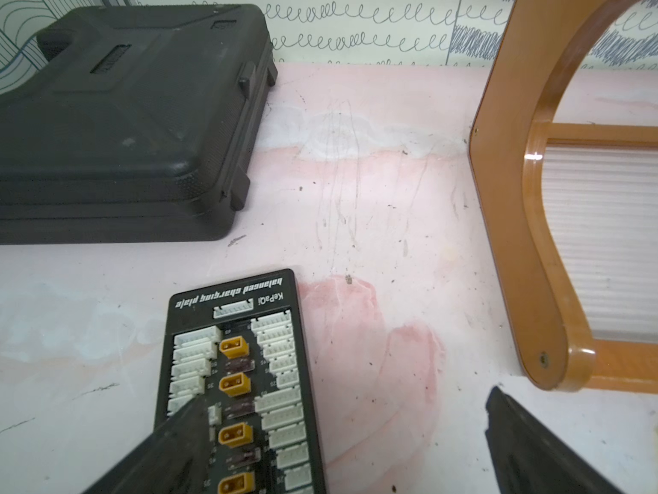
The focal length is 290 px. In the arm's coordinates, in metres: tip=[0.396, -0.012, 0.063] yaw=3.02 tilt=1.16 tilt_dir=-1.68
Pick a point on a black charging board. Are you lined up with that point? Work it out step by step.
Black charging board: at (252, 355)
Going straight down, the gripper lands at: (352, 438)
Gap right in the image ~ -0.049 m
Gap up in the image ~ 0.030 m
Image right, in the arm's axes = (cos(yaw), sin(yaw)) = (cos(3.02), sin(3.02)) = (-0.993, 0.121)
Image up, in the arm's axes = (-sin(yaw), cos(yaw)) = (-0.121, -0.993)
Move = gap right * image right + gap up * image up = -0.049 * (-0.993, 0.121) + 0.030 * (-0.121, -0.993) = (0.045, -0.036) m
Goal = tip + move = (0.396, -0.012) + (0.045, -0.036) = (0.441, -0.048) m
Length of the move = sqrt(0.045**2 + (-0.036)**2) = 0.058 m
Lined up (within 0.02 m)? 0.058 >= 0.02, so no
